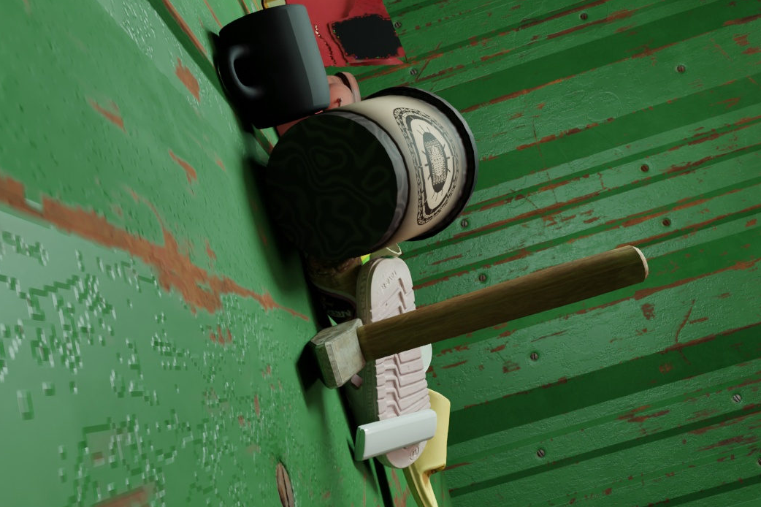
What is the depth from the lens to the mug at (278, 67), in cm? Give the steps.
Edges: (253, 12), (287, 123)
Actual size across the view ~ 10.6 cm
Apparent size = sqrt((287 - 253)**2 + (123 - 12)**2) = 116 px
Focal length ~ 670 px
Distance from the camera = focal length * actual size / apparent size = 670 * 10.6 / 116 = 61.2 cm
